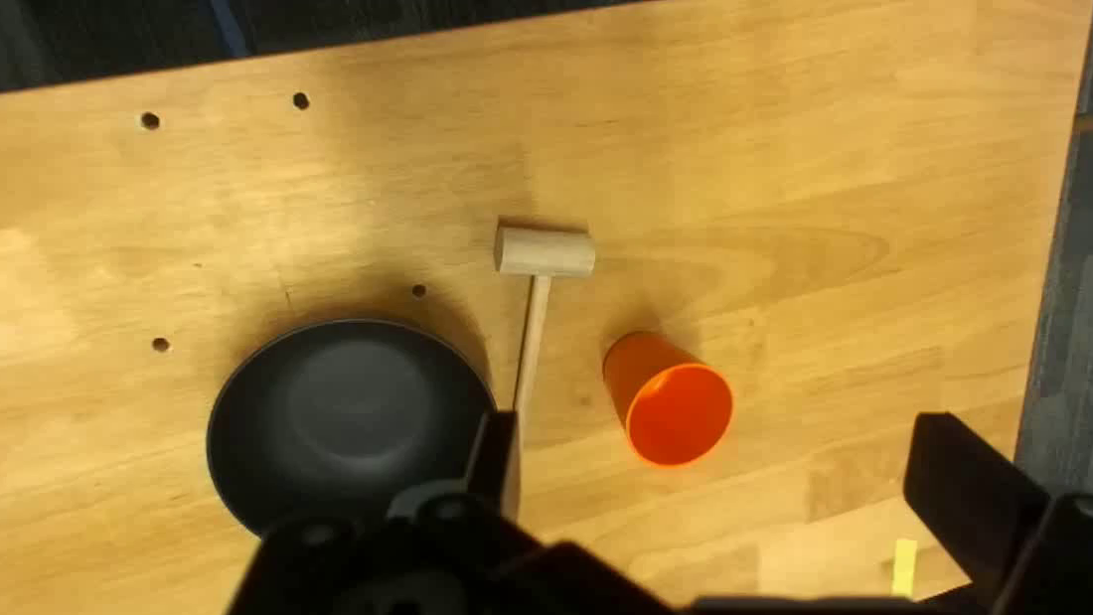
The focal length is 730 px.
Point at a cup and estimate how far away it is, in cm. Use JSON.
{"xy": [674, 402], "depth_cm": 54.8}
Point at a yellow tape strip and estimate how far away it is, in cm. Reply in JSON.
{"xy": [902, 566], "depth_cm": 74.0}
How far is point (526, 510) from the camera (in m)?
0.585
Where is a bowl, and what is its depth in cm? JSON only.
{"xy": [352, 422], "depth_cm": 50.8}
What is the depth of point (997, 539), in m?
0.128
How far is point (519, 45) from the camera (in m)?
0.449
